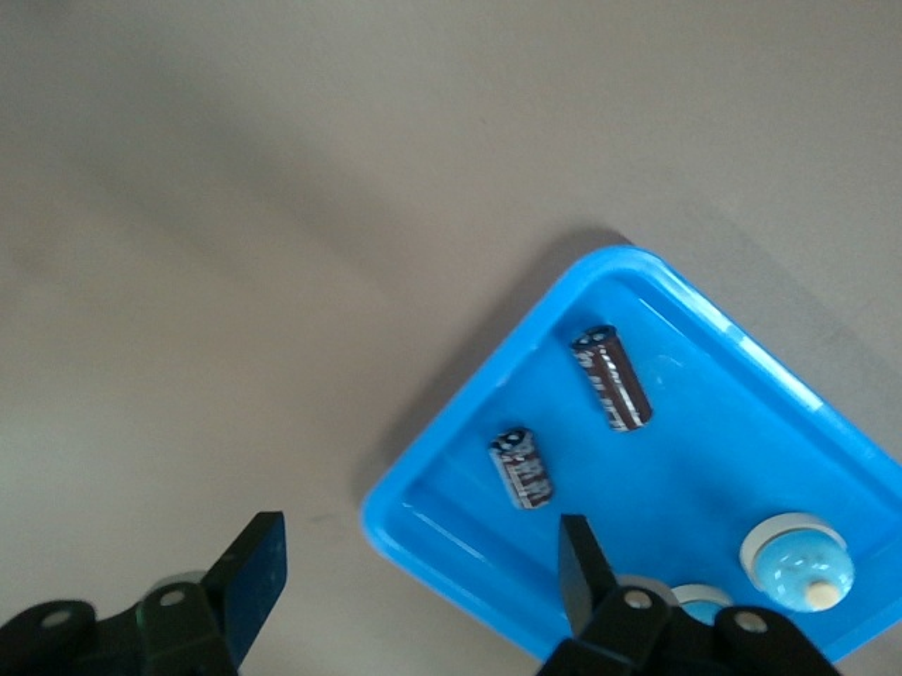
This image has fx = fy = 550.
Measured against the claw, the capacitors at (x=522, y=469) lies right.
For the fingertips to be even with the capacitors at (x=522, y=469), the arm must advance 7 inches.
